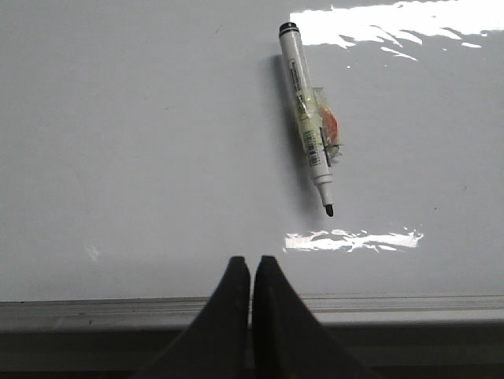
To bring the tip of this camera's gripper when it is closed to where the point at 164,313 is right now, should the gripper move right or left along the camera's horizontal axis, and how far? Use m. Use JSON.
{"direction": "left", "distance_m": 0.058}

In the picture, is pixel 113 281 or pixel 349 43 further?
pixel 349 43

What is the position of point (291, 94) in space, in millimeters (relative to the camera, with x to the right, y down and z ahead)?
(28, -56, 279)

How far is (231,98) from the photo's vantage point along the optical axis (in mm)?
297

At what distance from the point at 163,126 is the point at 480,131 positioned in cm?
23.4

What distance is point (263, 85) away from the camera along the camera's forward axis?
11.80 inches

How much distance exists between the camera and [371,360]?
0.868ft

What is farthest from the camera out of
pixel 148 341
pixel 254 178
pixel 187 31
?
pixel 187 31

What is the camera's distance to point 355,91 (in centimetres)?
29.7

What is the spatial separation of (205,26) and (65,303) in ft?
0.742

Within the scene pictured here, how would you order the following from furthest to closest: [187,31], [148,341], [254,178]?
[187,31] > [254,178] > [148,341]

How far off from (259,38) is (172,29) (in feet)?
0.230

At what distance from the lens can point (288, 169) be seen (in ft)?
0.931

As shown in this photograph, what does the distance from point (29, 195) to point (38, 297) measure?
71 mm

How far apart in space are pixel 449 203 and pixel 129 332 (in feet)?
0.764

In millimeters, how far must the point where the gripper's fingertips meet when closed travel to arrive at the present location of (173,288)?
162

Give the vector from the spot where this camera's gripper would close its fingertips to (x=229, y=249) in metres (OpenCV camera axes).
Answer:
(-0.016, 0.020, 0.153)

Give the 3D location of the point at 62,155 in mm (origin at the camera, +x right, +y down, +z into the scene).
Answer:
(-139, -13, 285)

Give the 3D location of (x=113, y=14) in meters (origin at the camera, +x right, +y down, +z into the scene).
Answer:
(-0.111, -0.127, 0.312)

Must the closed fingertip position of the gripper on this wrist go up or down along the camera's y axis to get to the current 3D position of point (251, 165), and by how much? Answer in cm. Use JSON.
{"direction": "up", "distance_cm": 3.9}

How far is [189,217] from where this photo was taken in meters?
0.275

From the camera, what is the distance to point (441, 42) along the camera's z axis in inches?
11.97

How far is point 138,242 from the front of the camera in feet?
0.887

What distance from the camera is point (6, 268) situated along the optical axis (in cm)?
26.5

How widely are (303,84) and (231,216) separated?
4.16 inches

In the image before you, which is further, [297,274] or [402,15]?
[402,15]

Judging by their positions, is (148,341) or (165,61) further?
(165,61)
